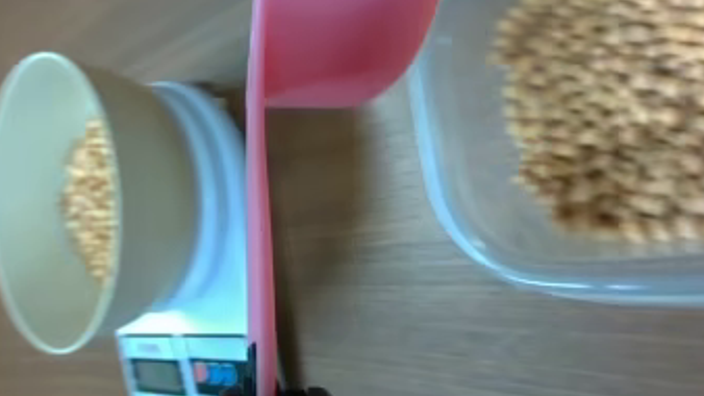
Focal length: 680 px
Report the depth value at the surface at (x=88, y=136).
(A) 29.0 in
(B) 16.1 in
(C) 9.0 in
B
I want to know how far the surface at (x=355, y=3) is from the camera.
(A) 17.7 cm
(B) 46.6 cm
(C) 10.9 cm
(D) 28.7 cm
C
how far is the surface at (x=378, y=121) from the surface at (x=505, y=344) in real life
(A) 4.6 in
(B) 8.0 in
A
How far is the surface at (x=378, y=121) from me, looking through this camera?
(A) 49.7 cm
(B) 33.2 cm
B
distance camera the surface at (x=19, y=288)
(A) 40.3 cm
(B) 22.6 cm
A
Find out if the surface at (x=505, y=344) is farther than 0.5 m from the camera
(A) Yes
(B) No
B
